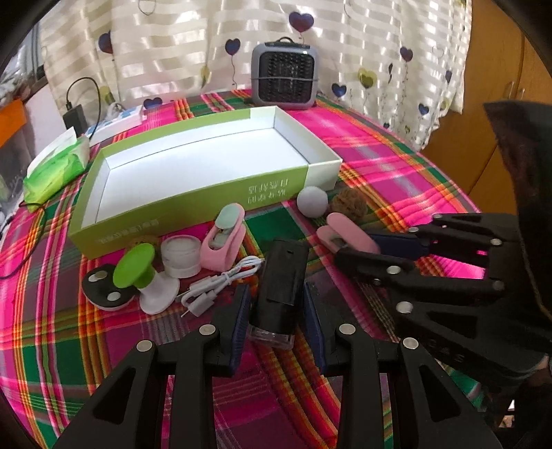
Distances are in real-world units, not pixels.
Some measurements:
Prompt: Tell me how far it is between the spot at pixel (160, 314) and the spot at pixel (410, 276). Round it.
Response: 0.15 m

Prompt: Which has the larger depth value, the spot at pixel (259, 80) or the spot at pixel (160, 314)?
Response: the spot at pixel (259, 80)

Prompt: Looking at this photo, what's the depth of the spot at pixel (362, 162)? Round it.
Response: 0.24 m

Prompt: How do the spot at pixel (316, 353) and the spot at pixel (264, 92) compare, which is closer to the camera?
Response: the spot at pixel (316, 353)

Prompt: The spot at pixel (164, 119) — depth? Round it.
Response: 0.32 m

